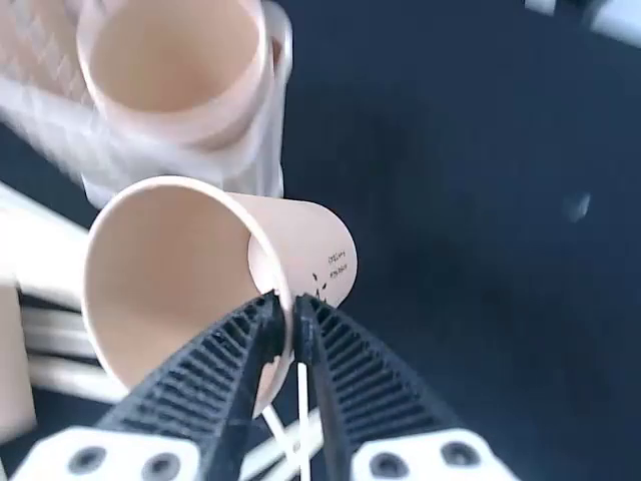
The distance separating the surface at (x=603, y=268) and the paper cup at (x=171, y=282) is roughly 321 mm.
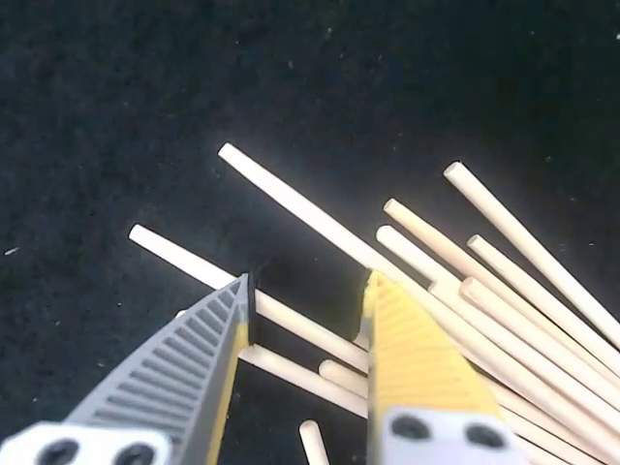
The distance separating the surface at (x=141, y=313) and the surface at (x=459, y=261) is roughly 94 mm.
